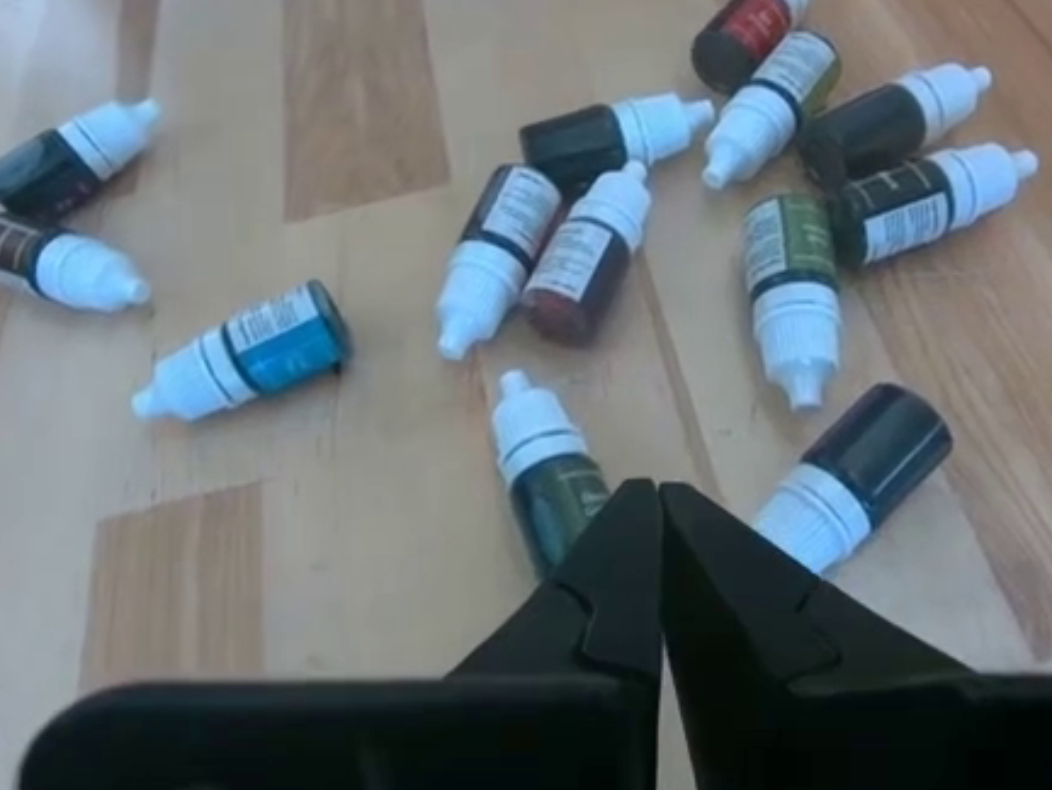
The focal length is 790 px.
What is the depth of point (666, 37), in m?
0.230
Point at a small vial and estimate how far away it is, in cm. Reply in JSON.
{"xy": [878, 453], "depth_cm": 14.2}
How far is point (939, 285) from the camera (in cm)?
17.7
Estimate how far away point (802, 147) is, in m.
0.191
